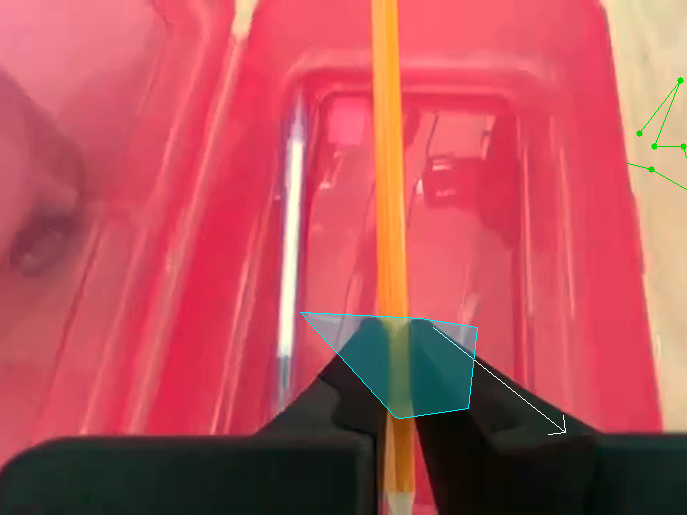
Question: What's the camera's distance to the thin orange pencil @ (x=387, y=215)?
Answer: 9.8 cm

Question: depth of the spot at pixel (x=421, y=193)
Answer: 19.0 cm

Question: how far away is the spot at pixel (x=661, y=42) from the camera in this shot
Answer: 21.9 cm

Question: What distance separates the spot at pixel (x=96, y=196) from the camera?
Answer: 17.7 cm

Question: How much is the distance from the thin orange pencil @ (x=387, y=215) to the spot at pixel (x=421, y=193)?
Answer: 9.7 cm

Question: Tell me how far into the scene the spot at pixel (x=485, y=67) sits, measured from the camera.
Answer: 19.7 cm

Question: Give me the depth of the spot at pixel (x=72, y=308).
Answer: 16.0 cm

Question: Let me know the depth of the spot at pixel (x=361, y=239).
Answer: 18.3 cm

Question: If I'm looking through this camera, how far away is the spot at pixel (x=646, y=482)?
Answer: 3.5 cm

